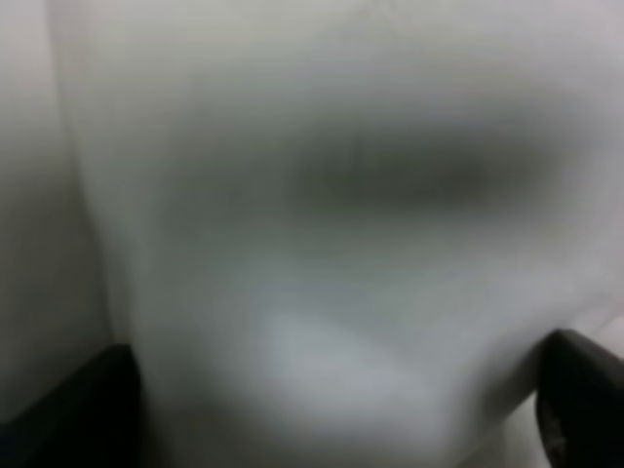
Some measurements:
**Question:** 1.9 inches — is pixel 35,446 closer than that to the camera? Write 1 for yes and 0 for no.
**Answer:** 0

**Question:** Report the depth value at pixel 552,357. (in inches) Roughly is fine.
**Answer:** 5 inches

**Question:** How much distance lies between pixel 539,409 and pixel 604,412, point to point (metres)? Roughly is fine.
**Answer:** 0.03 metres

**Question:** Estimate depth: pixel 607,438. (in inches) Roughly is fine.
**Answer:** 4 inches

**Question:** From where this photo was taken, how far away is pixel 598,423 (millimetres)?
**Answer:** 103 millimetres

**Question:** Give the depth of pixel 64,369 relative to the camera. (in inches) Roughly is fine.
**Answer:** 5 inches

